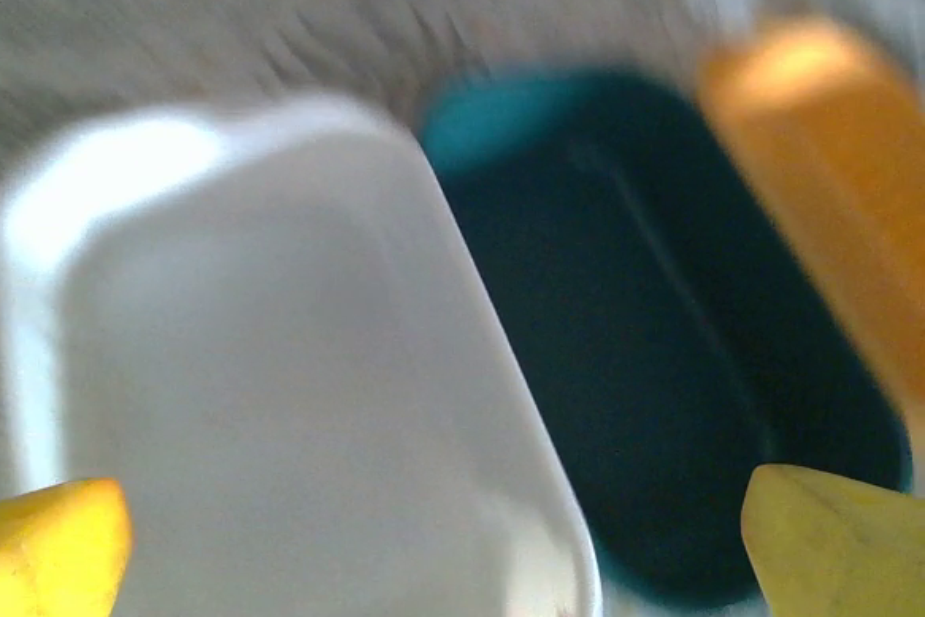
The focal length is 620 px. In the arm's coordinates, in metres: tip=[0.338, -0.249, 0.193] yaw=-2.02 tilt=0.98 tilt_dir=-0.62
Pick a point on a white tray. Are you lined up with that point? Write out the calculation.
White tray: at (292, 375)
Where the gripper would land, going straight down: (328, 574)
Offset right in the image ~ -0.021 m
Offset up in the image ~ 0.079 m
Image right, in the arm's axes = (cos(yaw), sin(yaw)) = (cos(-2.02), sin(-2.02)) = (-0.434, -0.901)
Image up, in the arm's axes = (-sin(yaw), cos(yaw)) = (0.901, -0.434)
Move = offset right * image right + offset up * image up = -0.021 * (-0.434, -0.901) + 0.079 * (0.901, -0.434) = (0.080, -0.015) m
New position = tip + move = (0.338, -0.249) + (0.080, -0.015) = (0.418, -0.264) m
Length of the move = sqrt(0.080**2 + (-0.015)**2) = 0.081 m
Lined up (within 0.02 m)? 0.081 >= 0.02, so no
